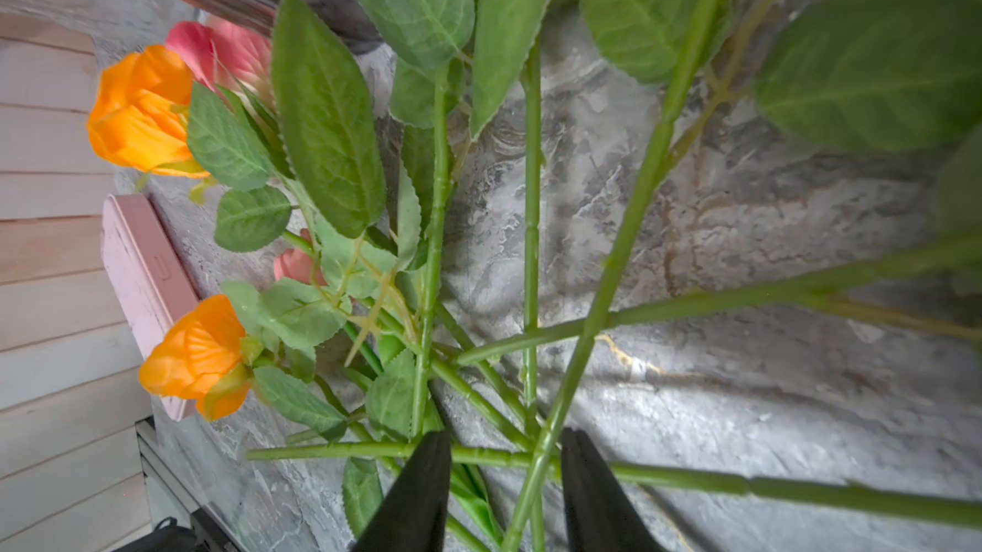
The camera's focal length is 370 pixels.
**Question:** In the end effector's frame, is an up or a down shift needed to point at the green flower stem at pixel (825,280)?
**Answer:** Shift up.

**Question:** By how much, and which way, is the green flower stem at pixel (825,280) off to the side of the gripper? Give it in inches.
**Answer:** 3.1 inches to the right or so.

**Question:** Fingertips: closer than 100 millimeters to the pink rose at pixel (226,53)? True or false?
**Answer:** false

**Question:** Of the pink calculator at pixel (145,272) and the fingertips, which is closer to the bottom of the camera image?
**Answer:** The fingertips are nearer the bottom of the camera image than the pink calculator at pixel (145,272).

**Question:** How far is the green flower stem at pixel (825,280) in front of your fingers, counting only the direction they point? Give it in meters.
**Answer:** 0.016 meters more.

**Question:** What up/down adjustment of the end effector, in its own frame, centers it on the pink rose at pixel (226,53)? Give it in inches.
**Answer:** The TCP, moving up or down in the gripper's frame to center on the pink rose at pixel (226,53), needs to go 3.3 inches up.

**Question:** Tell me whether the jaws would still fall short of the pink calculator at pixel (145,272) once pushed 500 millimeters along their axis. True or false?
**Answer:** false

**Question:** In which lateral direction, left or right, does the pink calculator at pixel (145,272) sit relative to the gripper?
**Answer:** From what I can see, left.

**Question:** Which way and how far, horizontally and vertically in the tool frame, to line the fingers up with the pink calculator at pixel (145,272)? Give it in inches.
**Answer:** Shift 12.4 inches to the left and 3.1 inches down.

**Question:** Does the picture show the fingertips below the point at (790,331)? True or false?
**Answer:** True.

